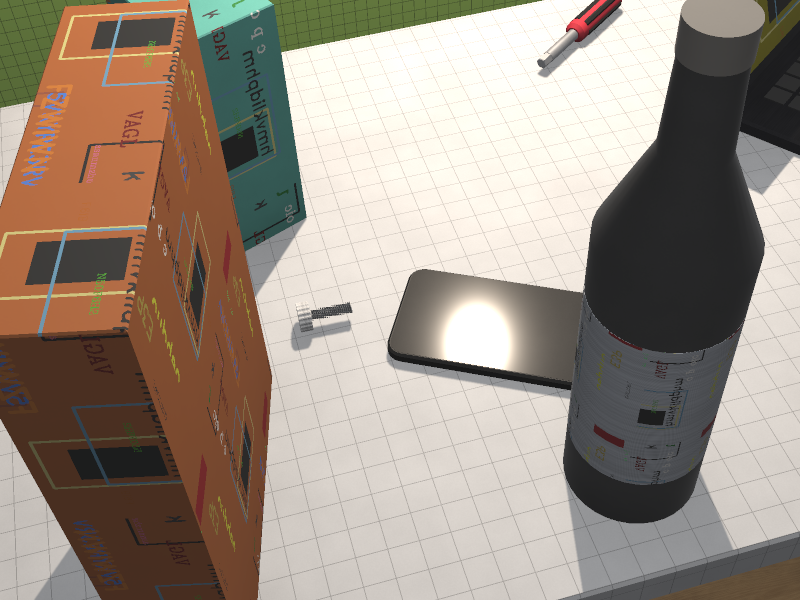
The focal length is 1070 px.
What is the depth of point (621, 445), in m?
0.541
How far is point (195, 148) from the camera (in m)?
0.467
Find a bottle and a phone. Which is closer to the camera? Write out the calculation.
Bottle: pixel (668, 283), depth: about 45.1 cm
Phone: pixel (488, 328), depth: about 67.9 cm
Depths: 45.1 < 67.9
Closer to the camera: bottle
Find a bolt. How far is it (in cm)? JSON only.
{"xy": [317, 313], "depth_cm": 68.9}
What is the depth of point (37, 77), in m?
1.113
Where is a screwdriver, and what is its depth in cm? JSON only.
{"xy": [581, 27], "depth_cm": 87.7}
